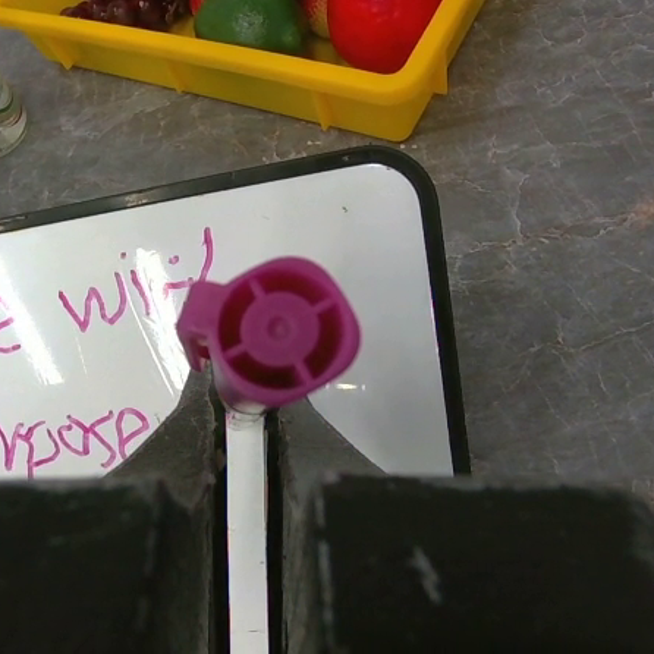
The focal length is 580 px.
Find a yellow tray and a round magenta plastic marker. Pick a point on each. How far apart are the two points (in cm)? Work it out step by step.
Yellow tray: at (316, 90), depth ≈ 32.3 cm
Round magenta plastic marker: at (277, 330), depth ≈ 6.4 cm
Gap across the image ≈ 12.7 cm
Depth gap = 32.3 - 6.4 = 25.9 cm
Distance = √(gap across the image² + depth gap²) = √(12.7² + 25.9²) = 28.8 cm
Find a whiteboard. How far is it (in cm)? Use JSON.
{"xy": [22, 357], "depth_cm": 22.4}
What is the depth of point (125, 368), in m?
0.213
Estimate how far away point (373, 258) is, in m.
0.181
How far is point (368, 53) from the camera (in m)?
0.337
